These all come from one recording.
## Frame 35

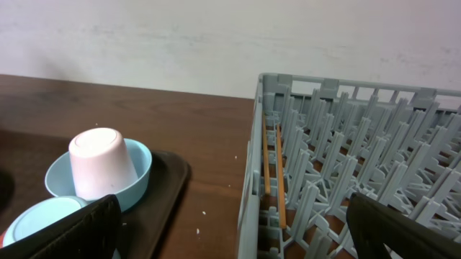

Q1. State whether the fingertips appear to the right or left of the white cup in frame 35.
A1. right

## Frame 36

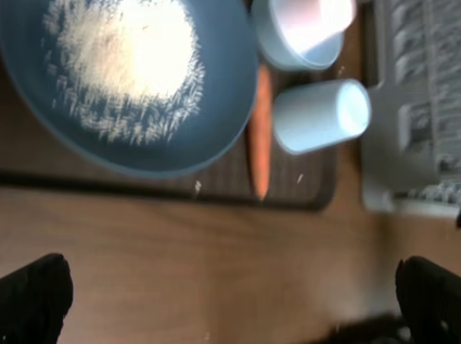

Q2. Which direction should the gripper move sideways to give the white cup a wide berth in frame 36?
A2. left

